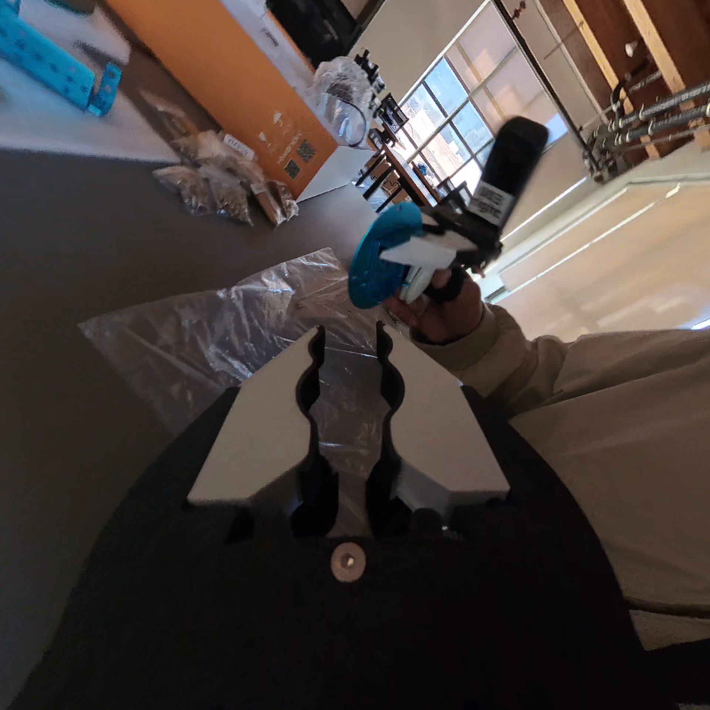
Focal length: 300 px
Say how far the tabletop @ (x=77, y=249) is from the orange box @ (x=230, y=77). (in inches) around 11.3 in
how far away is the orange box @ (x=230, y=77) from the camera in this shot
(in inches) around 12.3 in
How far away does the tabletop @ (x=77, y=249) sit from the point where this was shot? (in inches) around 6.0 in
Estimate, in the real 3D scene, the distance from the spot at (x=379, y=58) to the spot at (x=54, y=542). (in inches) around 266.8 in
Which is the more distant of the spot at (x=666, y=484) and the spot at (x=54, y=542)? the spot at (x=666, y=484)
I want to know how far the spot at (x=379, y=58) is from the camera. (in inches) around 189.3 in
